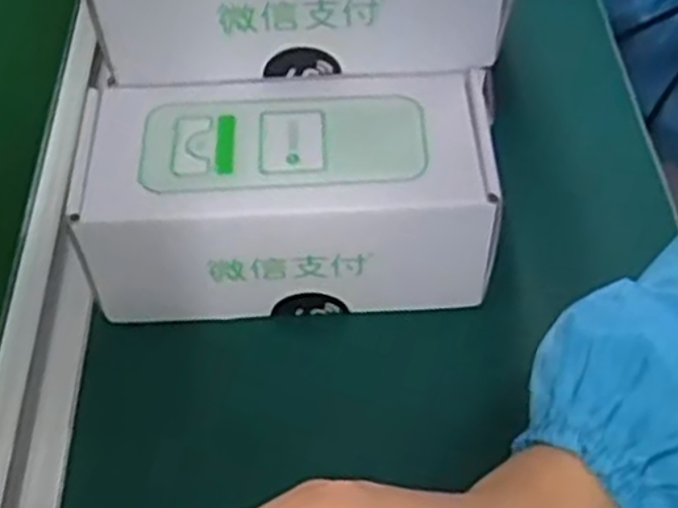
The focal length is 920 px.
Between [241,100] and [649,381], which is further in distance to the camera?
[241,100]

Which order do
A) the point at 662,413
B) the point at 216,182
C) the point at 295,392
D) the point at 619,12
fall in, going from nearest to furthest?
the point at 662,413 → the point at 216,182 → the point at 295,392 → the point at 619,12

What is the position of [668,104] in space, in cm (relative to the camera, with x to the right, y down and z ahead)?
(31.2, -14.2, 87.5)

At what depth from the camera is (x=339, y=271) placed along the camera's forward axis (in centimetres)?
42.0

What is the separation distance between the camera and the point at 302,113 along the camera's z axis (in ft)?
1.405

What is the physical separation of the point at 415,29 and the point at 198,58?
0.336 ft

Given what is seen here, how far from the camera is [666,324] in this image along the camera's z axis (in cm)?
34.8

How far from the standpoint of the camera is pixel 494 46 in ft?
1.429

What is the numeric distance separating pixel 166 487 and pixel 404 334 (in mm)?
134

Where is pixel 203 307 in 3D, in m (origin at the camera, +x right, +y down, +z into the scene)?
(-0.065, 0.026, 0.439)

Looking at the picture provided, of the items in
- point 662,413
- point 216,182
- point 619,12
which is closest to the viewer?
point 662,413

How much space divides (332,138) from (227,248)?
0.068 m

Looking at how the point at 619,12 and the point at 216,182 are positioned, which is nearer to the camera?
the point at 216,182

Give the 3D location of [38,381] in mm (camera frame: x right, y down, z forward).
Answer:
(-137, 58, 414)

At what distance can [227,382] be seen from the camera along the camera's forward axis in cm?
43.7

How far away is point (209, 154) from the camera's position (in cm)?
40.6

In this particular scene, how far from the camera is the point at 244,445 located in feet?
1.429

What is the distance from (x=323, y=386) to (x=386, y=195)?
0.106m

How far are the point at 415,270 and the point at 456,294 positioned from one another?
0.101ft

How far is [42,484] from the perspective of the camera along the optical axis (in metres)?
0.405

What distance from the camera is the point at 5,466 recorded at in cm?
39.9

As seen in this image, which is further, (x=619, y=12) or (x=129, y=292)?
(x=619, y=12)
